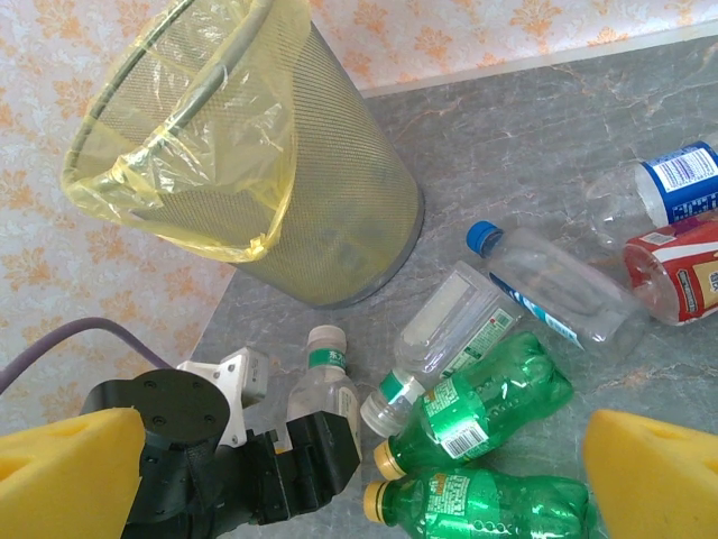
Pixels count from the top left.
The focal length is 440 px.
- Which side of the green bottles at pixel x=482, y=410 needs a block so the red-labelled bottle at pixel x=684, y=264 can't slide sideways into it, left or right, from the camera's view?
(A) right
(B) left
- A
- To pass between the green bottles at pixel x=482, y=410 and the blue-labelled bottle at pixel x=679, y=180 without going around either, which side of the blue-labelled bottle at pixel x=679, y=180 should the fingers skim past, right or left?
(A) left
(B) right
- A
- Would a rule saying the gripper must be to the right of the blue-labelled bottle at pixel x=679, y=180, in the camera's view, be satisfied?
(A) yes
(B) no
- B
- In the camera view, is neither 'the gripper is left of the red-labelled bottle at pixel x=684, y=264' nor 'the red-labelled bottle at pixel x=684, y=264 is right of the gripper' false?
(A) yes
(B) no
- A
- If the gripper ignored the item closer to the image's top edge, which of the green bottles at pixel x=482, y=410 or the red-labelled bottle at pixel x=684, y=264 would it pick?
(A) the red-labelled bottle
(B) the green bottles
- B
